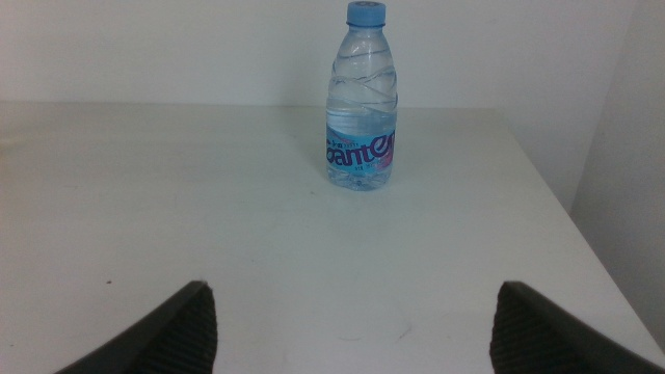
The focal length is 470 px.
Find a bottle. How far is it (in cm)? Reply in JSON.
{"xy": [361, 105], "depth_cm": 41.2}
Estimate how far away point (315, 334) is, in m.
0.306
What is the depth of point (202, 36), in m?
0.602
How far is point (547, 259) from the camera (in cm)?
37.2
